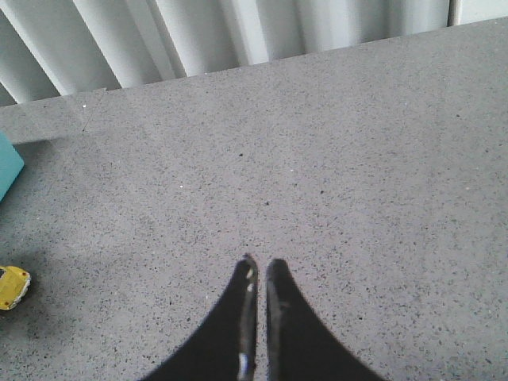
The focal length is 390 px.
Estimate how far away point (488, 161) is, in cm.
38.5
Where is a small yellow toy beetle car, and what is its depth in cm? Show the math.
Location: (14, 279)
Endpoints: (15, 267), (15, 305)
Size in the image = 305 − 267 = 38 px
True size ≈ 4.0 cm
Depth = focal length × true size / size in the image = 390 × 4.0 / 38 = 41.1 cm
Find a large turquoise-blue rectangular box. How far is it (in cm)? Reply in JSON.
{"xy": [11, 162], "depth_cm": 55.6}
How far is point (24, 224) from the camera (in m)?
0.491
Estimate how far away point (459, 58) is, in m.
0.507
